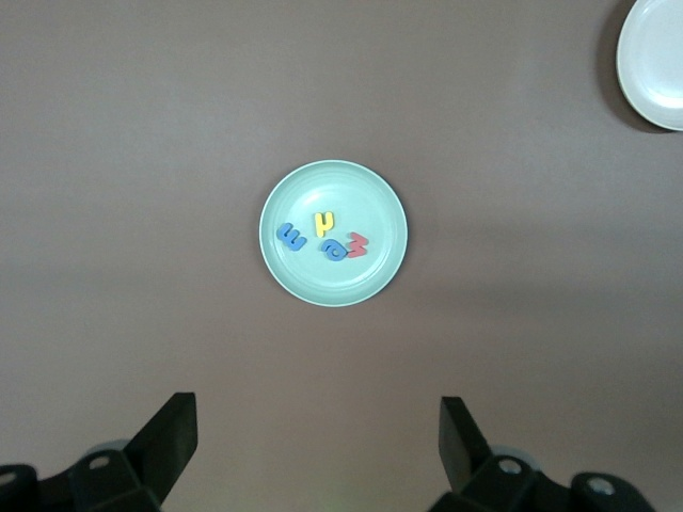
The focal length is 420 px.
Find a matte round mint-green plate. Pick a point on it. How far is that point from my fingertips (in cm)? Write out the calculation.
Where the fingertips would meet: at (318, 416), depth: about 16.4 cm
Matte round mint-green plate: at (339, 187), depth: about 56.7 cm
Forward = object depth - fingertip depth = 56.7 - 16.4 = 40.3 cm
Right of the fingertips: about 0.4 cm
Down from the fingertips: about -16.3 cm
Total distance = sqrt(forward^2 + right^2 + down^2) = sqrt(40.3^2 + 0.4^2 + (-16.3)^2) = 43.5 cm
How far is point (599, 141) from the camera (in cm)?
55.5
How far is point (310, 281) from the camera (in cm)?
59.0
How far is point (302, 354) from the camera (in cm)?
62.3
